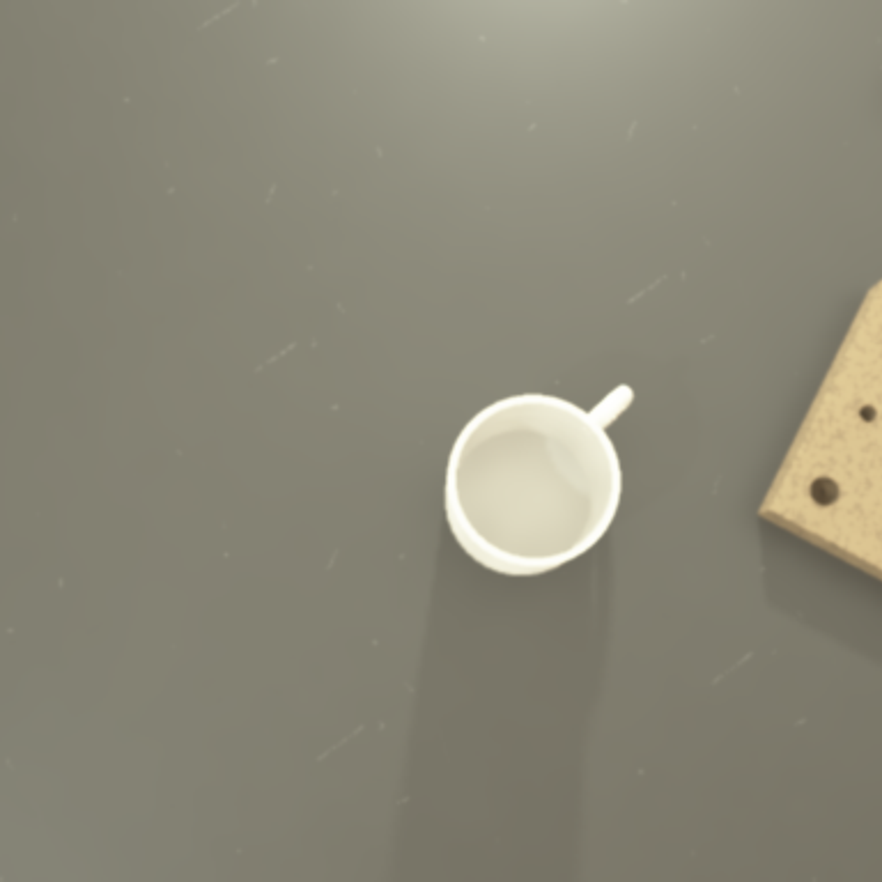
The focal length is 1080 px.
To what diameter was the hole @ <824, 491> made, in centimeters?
1.8
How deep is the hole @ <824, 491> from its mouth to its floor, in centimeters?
2.2
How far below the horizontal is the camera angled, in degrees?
80
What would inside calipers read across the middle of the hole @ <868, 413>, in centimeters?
1.1
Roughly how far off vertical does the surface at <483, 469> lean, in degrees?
90
